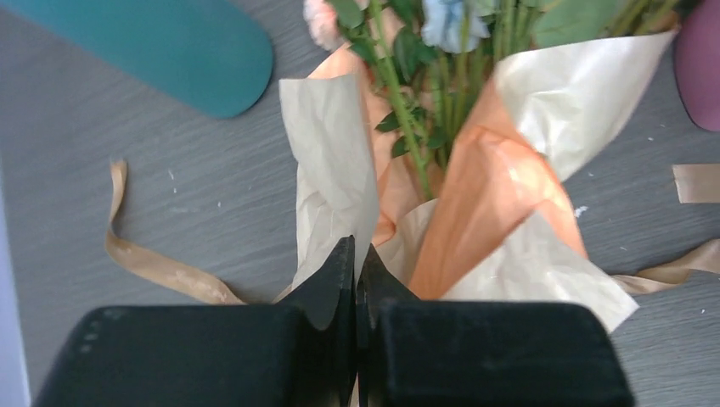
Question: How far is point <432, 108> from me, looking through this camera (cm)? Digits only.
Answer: 27.8

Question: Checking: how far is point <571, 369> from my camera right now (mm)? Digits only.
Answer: 31

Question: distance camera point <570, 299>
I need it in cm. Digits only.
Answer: 18.4

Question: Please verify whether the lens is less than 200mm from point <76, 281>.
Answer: No.

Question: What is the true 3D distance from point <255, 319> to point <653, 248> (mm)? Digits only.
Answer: 304

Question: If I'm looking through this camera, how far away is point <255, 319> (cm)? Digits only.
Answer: 3.4

